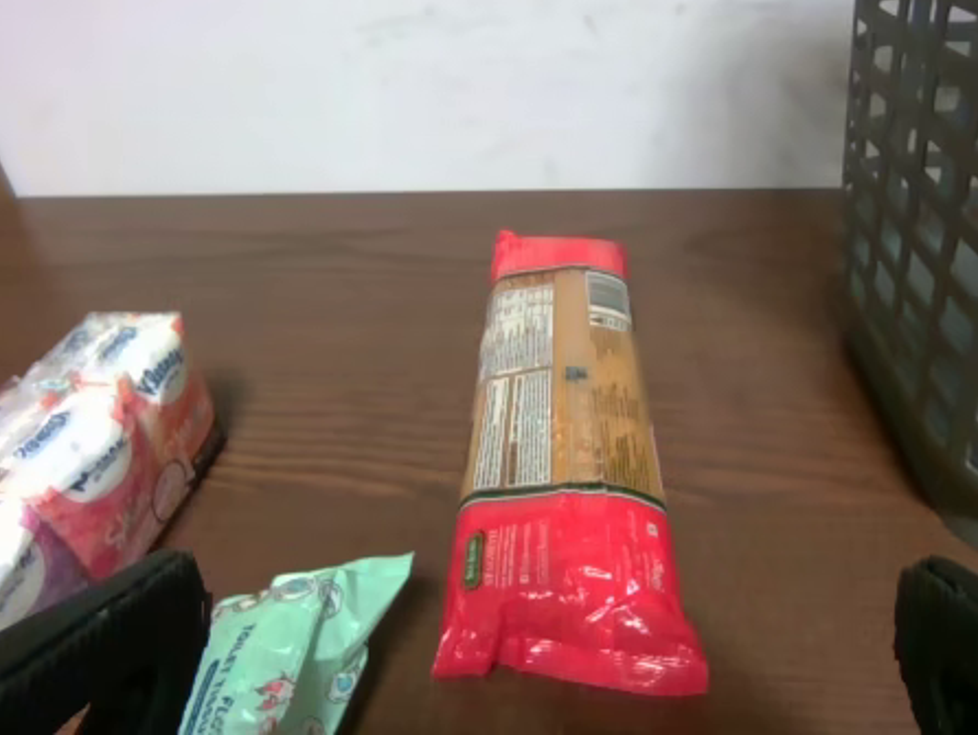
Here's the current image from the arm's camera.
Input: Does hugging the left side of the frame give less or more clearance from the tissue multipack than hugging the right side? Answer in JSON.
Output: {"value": "less"}
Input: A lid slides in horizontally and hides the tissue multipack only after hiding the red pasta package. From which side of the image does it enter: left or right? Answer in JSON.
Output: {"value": "right"}
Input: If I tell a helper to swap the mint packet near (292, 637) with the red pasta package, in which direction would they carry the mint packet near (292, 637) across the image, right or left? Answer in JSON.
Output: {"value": "right"}
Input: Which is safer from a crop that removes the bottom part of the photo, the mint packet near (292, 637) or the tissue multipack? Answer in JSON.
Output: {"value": "the tissue multipack"}
